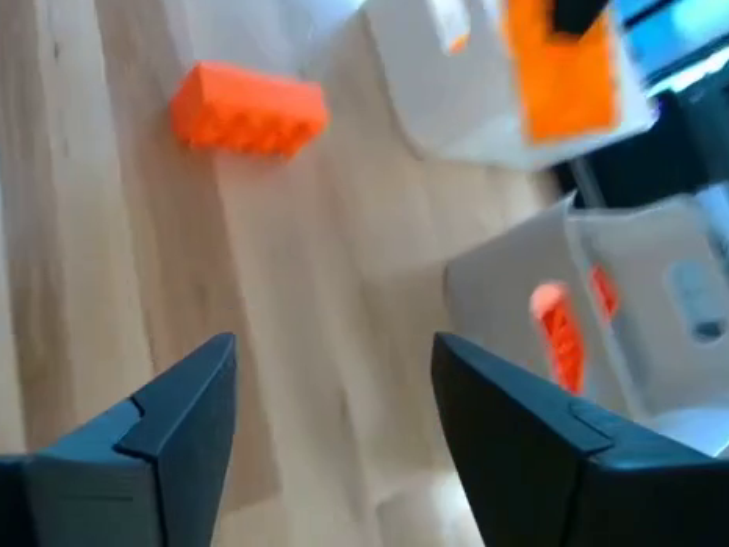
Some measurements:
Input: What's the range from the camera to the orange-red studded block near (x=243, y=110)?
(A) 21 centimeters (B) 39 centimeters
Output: (A)
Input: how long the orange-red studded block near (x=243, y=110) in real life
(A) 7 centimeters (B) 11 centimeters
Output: (A)
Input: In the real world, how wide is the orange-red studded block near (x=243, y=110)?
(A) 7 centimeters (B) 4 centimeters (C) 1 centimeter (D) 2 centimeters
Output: (B)
